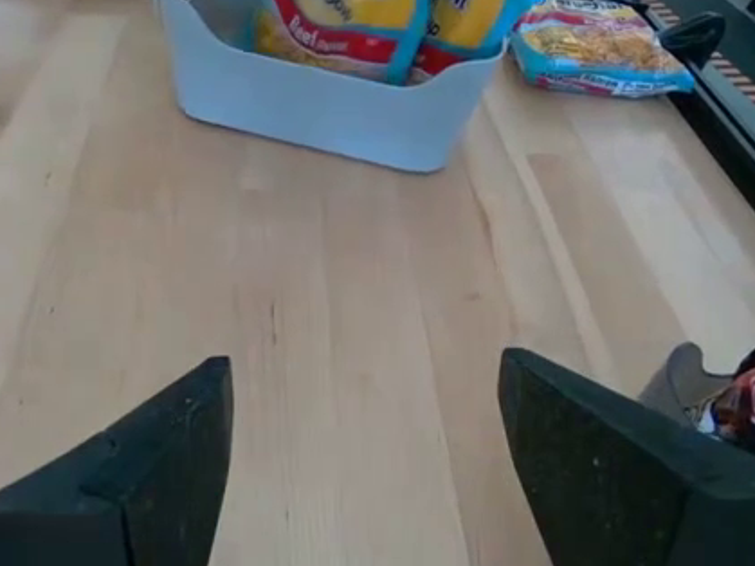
What's the vertical misalignment between the gripper heading and the ramen packet at (343,13), seen in the wrist cam?
Answer:
Up 0.086 metres
how much further does the gripper need to advance to be level with the ramen packet at (343,13)
Answer:
0.270 metres
